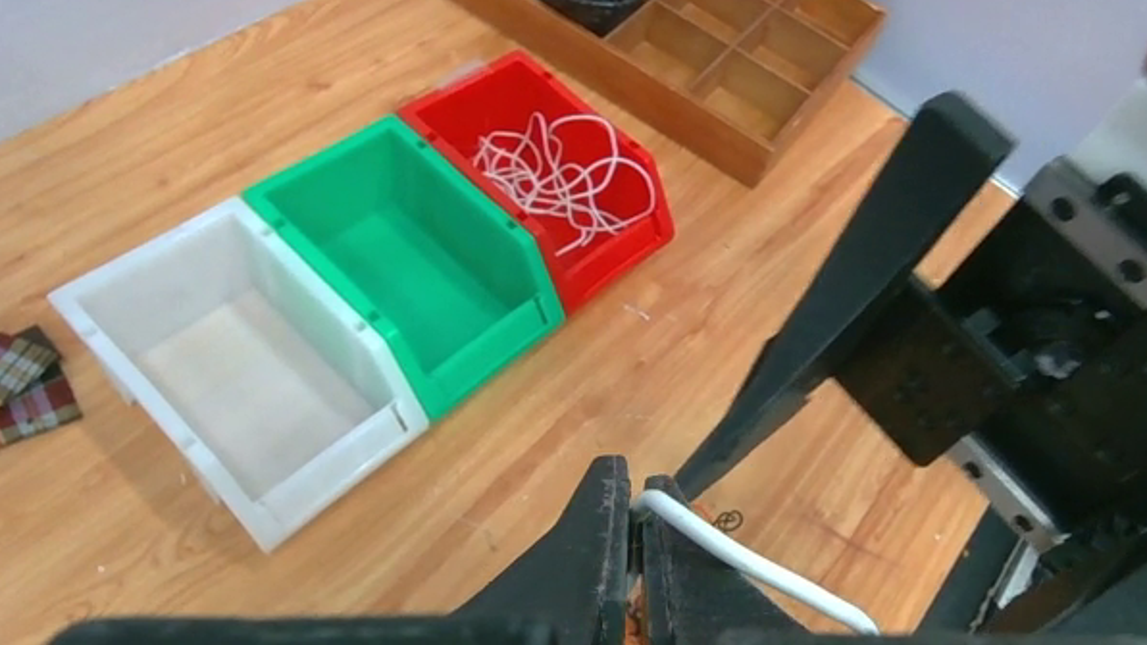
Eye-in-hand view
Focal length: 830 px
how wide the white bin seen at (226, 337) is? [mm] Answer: 118 millimeters wide.
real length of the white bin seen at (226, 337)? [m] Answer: It comes to about 0.185 meters.
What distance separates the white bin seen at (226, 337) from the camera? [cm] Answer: Looks like 54.7 centimeters.
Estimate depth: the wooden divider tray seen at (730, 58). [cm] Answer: 74.3 centimeters from the camera.
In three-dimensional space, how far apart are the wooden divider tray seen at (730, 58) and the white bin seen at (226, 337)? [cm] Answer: Approximately 48.2 centimeters.
